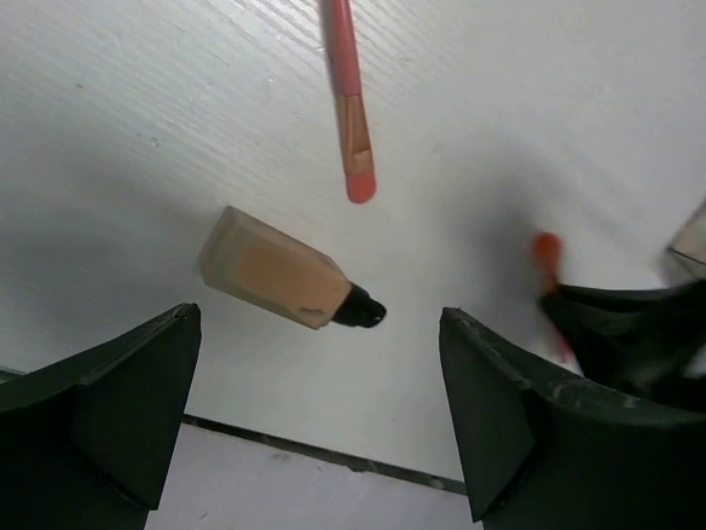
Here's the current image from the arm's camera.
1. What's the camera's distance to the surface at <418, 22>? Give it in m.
It's 0.225 m away.
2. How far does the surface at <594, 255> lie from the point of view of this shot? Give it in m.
The depth is 0.340 m.
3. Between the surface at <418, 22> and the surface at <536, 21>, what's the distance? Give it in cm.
My estimate is 6.8 cm.
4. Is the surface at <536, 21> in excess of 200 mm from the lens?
Yep
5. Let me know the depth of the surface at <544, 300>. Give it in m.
It's about 0.326 m away.
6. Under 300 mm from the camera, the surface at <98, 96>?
Yep
